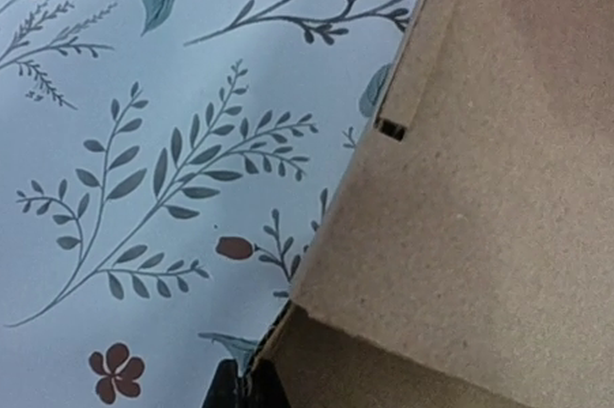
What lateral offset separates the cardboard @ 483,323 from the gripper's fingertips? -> That's 43mm to the right.
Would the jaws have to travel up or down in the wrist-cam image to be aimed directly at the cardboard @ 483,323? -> Shift up.
